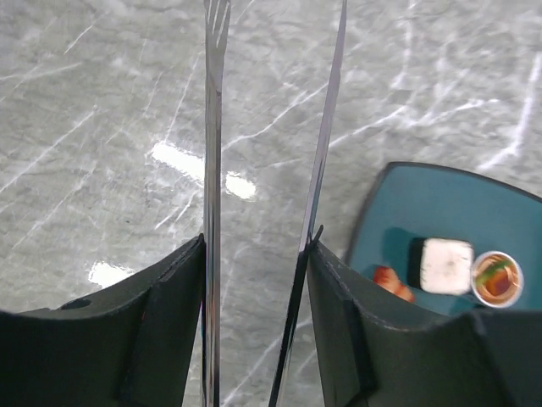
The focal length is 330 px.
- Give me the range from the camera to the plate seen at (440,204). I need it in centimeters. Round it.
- 27 cm
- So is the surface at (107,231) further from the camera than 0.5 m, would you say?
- no
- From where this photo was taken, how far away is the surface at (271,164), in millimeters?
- 271 mm
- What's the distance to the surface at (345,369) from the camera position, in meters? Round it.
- 0.07 m
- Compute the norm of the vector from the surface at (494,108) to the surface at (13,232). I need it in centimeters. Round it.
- 41 cm
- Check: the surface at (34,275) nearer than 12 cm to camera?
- no
